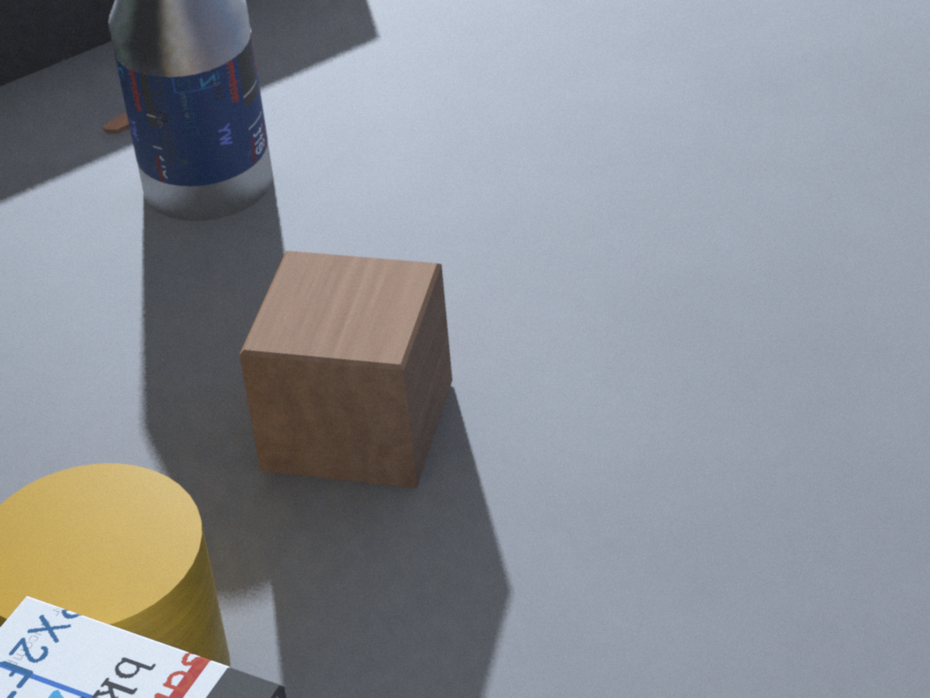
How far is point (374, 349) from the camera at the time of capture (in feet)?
1.910

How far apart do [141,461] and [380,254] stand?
119mm

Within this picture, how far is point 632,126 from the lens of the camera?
2.435 feet

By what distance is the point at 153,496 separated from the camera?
1.760 ft

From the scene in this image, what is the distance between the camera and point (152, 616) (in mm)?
509

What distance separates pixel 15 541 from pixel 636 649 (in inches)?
6.57

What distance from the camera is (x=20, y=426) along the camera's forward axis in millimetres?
640

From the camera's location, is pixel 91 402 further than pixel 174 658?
Yes

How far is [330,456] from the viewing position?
0.605 meters

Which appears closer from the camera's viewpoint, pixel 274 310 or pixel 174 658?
pixel 174 658

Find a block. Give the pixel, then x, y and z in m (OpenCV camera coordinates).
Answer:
[349,368], at (-0.033, 0.005, 0.580)

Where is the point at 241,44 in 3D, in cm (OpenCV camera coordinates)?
(-7.5, -10.1, 68.5)

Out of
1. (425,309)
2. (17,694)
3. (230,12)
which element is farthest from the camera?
(230,12)

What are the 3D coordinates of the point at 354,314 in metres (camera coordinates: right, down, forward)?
(-0.032, -0.010, 0.595)

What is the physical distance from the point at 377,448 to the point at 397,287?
0.048 metres

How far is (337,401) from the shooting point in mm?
590

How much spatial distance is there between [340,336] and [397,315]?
1.8 centimetres

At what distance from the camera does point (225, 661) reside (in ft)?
1.812
